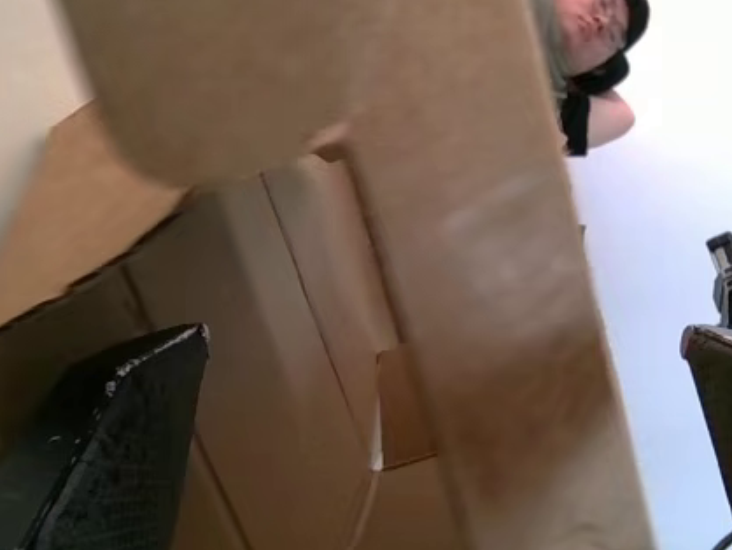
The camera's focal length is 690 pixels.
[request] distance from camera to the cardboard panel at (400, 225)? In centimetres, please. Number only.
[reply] 7.2
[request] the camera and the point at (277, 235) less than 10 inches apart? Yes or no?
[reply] yes
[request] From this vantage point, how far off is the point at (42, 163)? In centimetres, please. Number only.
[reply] 11.9
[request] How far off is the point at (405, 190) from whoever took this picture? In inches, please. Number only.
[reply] 2.8
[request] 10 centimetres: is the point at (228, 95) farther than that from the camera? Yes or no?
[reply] no
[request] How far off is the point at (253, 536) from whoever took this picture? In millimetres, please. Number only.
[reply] 115
